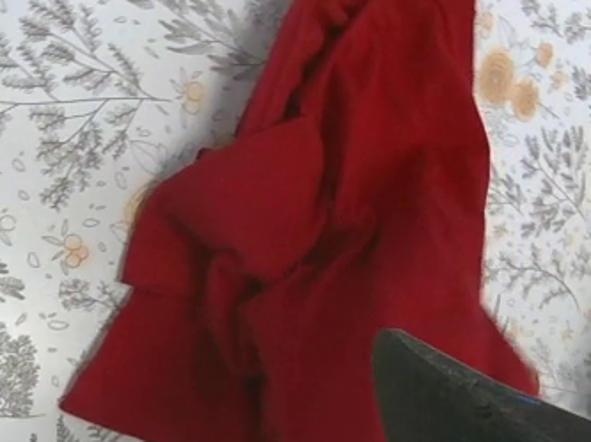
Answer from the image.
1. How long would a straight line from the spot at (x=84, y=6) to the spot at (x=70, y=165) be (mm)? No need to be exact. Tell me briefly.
roughly 79 millimetres
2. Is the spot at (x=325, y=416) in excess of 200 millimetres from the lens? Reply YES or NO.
YES
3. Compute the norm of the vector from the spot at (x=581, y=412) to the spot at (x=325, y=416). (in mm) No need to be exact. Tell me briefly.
approx 428 millimetres
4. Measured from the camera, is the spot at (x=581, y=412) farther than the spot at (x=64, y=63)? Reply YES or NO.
YES
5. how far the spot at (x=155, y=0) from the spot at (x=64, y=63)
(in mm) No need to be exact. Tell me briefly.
roughly 60 millimetres
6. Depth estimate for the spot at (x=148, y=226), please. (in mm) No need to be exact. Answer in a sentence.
I'd estimate 373 millimetres.
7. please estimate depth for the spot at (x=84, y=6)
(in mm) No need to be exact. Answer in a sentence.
The depth is 338 millimetres.
